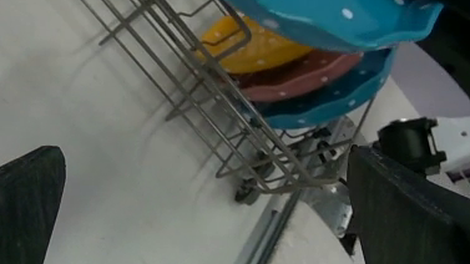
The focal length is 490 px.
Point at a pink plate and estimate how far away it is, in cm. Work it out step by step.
Pixel: (304, 74)
Edge pixels: (243, 93), (363, 55)
Span in pixels = sqrt((363 - 243)**2 + (93 - 55)**2) = 126 px
True span ~ 13.6 cm
Distance from the camera = focal length * true span / span in pixels = 490 * 13.6 / 126 = 52.9 cm
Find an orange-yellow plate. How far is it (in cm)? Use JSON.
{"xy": [251, 46], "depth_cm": 52.6}
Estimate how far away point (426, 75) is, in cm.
92.3
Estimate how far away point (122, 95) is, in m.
0.55
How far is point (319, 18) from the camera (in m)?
0.25
